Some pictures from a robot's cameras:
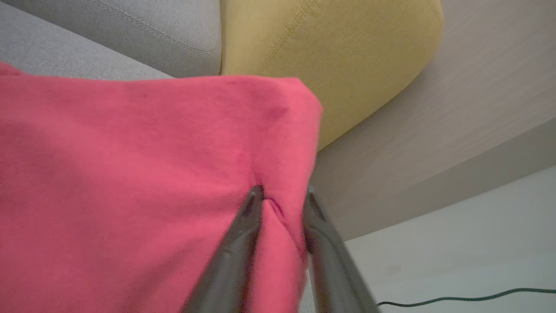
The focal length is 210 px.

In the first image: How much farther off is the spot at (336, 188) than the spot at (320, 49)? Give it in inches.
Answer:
Around 7.7 inches
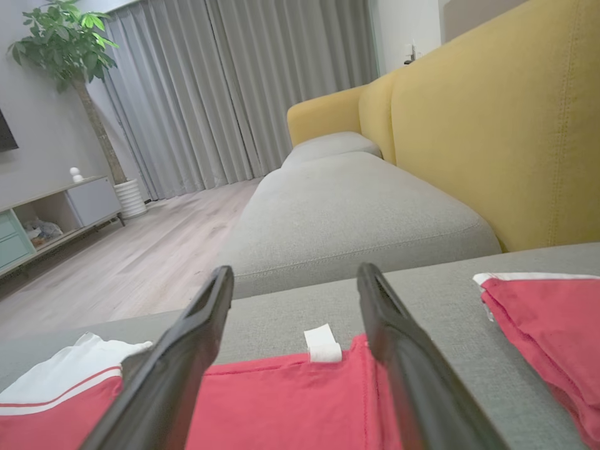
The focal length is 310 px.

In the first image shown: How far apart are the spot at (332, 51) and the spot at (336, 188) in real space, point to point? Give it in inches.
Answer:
Around 12.4 inches
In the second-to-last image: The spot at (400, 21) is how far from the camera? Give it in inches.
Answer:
Around 13.1 inches
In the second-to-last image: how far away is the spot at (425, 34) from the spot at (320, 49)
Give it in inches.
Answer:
Around 7.5 inches
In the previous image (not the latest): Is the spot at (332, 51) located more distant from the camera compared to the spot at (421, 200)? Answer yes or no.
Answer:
No
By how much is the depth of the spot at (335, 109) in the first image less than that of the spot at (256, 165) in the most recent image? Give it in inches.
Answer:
128.4 inches
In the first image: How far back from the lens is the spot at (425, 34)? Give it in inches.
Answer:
Around 14.2 inches
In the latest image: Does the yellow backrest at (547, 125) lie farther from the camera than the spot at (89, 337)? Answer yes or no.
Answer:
Yes
